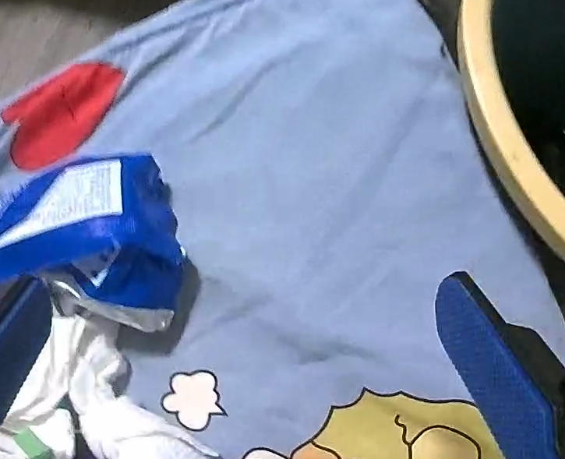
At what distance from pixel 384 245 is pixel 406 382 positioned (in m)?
0.064

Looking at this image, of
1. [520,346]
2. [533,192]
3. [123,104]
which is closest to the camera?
[520,346]

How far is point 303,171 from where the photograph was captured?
236 mm

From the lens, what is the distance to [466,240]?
21.0 centimetres

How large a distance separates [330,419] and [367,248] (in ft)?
0.266

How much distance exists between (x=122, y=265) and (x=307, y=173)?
0.099 meters

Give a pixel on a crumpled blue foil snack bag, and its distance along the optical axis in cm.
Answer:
(78,232), 19.6 cm

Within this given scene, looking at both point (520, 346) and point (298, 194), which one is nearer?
point (520, 346)

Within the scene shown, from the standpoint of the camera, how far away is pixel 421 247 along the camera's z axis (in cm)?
21.5

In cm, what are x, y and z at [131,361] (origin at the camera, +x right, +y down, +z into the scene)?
(-7.6, 7.0, 23.4)

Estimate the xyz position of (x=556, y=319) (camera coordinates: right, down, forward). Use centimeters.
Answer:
(12.6, 4.6, 19.3)

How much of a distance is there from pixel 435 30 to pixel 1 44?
704 millimetres

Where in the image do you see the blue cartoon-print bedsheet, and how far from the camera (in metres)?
(312,124), 0.240 metres

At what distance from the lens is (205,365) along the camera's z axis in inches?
8.90

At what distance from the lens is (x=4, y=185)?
27.3cm

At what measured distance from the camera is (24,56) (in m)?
0.622

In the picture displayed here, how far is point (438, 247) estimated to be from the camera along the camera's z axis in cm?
21.3

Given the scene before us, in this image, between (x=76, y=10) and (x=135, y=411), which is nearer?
(x=135, y=411)

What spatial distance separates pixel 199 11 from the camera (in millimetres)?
265
